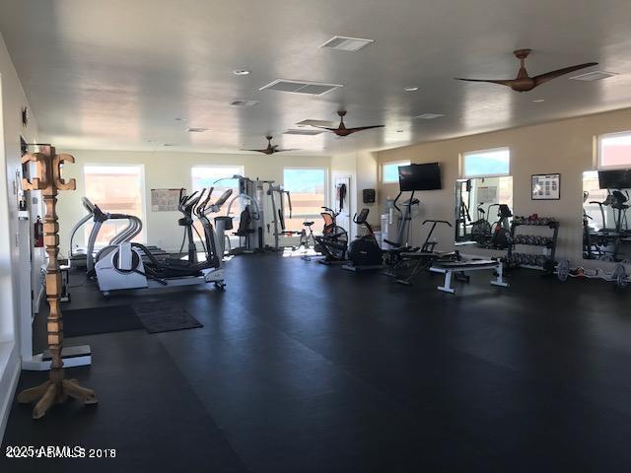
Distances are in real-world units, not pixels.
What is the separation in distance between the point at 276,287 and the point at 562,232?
15.6 ft

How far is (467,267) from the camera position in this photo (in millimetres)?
6930

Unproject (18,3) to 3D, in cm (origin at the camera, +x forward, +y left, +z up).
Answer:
(319, 185, 145)

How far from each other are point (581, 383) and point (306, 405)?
181 centimetres

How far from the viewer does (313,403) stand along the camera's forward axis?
3.05 m

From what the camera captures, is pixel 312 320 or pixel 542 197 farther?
pixel 542 197

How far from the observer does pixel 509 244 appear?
28.8ft

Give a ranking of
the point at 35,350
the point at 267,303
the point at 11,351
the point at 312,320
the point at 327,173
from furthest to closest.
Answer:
the point at 327,173 > the point at 267,303 > the point at 312,320 > the point at 35,350 > the point at 11,351

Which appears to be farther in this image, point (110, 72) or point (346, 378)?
point (110, 72)

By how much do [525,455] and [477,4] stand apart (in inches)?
107

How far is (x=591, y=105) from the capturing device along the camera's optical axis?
6.95m

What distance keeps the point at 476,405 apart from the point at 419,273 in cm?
552

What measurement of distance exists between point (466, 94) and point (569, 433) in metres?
4.41

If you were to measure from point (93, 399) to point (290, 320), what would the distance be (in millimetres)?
2370

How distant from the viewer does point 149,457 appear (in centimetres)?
241

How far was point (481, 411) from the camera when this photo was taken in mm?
2910

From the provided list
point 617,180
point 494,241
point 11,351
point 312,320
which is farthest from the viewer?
point 494,241

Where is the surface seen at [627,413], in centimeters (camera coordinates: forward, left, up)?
(286, -174, -99)

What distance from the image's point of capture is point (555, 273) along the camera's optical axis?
8148 millimetres

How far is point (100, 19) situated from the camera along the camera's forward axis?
3.50 metres

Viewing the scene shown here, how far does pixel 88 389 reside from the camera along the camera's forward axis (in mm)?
3104

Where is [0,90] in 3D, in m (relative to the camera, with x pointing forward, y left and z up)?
(3.39, 2.08, 0.97)

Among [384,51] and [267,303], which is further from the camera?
[267,303]
